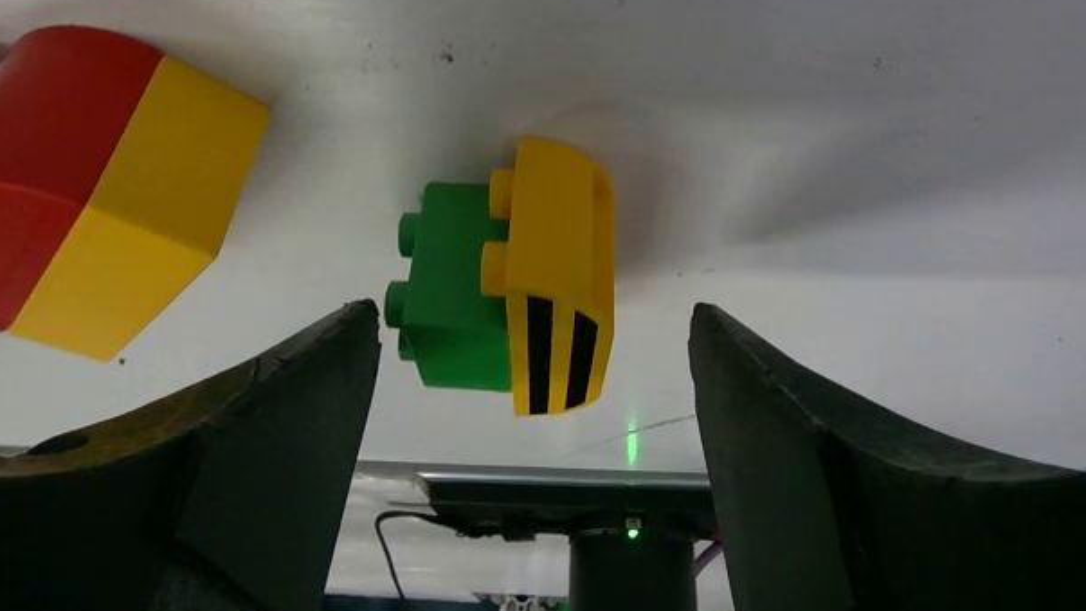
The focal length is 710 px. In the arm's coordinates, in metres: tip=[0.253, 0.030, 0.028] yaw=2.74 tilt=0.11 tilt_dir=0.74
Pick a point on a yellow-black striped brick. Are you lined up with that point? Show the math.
Yellow-black striped brick: pixel (557, 274)
Going straight down, the gripper lands at: (531, 317)
Offset right in the picture ≈ 0.006 m
Offset up in the picture ≈ 0.032 m
Picture right, in the arm's axes = (cos(yaw), sin(yaw)) = (cos(2.74), sin(2.74)) = (-0.920, 0.391)
Picture up, in the arm's axes = (-sin(yaw), cos(yaw)) = (-0.391, -0.920)
Move = offset right × picture right + offset up × picture up = 0.006 × (-0.920, 0.391) + 0.032 × (-0.391, -0.920) = (-0.018, -0.027) m
New position = tip + move = (0.253, 0.030) + (-0.018, -0.027) = (0.235, 0.003) m
Length of the move = √((-0.018)² + (-0.027)²) = 0.032 m
Lined up (within 0.02 m)? 0.032 ≥ 0.02, so no
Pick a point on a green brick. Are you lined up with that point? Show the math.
Green brick: pixel (449, 289)
Going straight down, the gripper lands at: (531, 317)
Offset right in the picture ≈ -0.014 m
Offset up in the picture ≈ 0.022 m
Picture right, in the arm's axes = (cos(yaw), sin(yaw)) = (cos(2.74), sin(2.74)) = (-0.920, 0.391)
Picture up, in the arm's axes = (-sin(yaw), cos(yaw)) = (-0.391, -0.920)
Move = offset right × picture right + offset up × picture up = -0.014 × (-0.920, 0.391) + 0.022 × (-0.391, -0.920) = (0.004, -0.026) m
New position = tip + move = (0.253, 0.030) + (0.004, -0.026) = (0.257, 0.004) m
Length of the move = √(0.004² + (-0.026)²) = 0.026 m
Lined up (within 0.02 m)? 0.026 ≥ 0.02, so no
